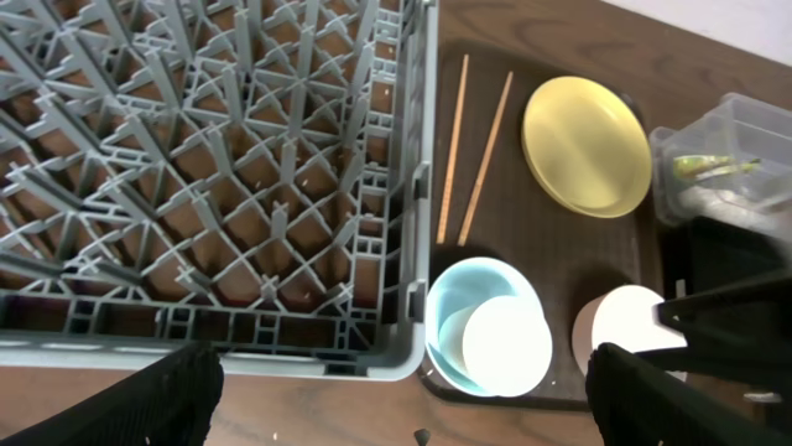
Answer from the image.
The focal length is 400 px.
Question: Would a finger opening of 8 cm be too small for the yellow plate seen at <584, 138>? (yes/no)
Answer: yes

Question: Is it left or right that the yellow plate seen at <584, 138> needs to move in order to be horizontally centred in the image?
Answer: left

